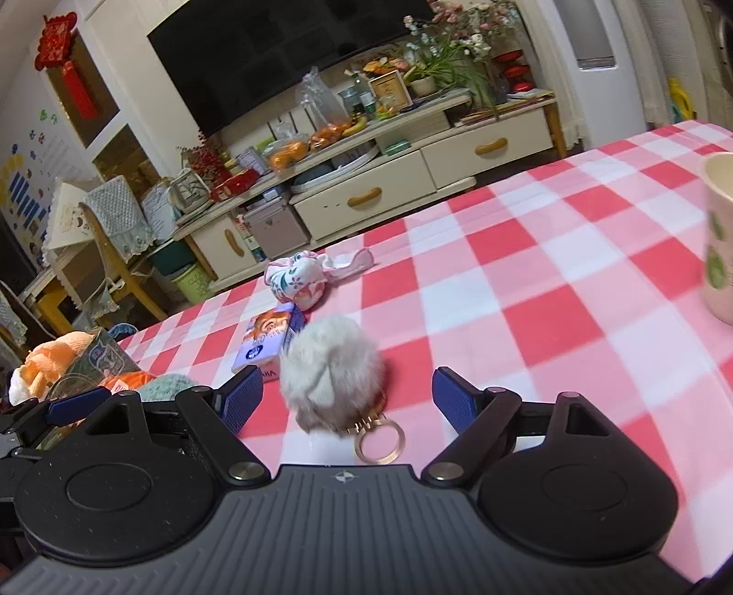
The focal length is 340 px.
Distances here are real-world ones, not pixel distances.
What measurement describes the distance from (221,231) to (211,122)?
1.720 ft

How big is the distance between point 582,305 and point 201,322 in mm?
432

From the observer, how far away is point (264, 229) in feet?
4.413

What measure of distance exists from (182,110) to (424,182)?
3.913 feet

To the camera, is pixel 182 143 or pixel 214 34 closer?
pixel 214 34

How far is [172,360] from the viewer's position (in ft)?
1.261

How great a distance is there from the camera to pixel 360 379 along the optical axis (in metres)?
0.184

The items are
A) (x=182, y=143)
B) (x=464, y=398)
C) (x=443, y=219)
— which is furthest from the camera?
(x=182, y=143)

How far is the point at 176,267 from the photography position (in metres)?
1.575

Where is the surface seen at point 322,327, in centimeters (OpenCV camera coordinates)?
(-1.6, 2.3, 19.4)

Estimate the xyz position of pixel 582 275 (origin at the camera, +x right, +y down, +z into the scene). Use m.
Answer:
(0.158, -0.008, 0.192)

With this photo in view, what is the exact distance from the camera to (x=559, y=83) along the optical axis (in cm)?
90.4

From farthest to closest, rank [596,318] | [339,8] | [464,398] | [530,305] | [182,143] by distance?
[182,143]
[339,8]
[530,305]
[596,318]
[464,398]

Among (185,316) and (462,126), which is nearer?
(185,316)

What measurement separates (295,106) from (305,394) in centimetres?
146.6

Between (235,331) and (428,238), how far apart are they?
22.9 cm

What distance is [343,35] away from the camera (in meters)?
1.106

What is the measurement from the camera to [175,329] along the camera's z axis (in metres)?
0.456

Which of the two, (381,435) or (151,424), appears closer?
(151,424)

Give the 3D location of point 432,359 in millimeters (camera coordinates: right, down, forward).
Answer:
(52, 45, 207)

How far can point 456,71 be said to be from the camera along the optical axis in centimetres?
106.8

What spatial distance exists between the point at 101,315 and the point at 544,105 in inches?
88.50

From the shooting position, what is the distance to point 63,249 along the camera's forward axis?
1.163 metres
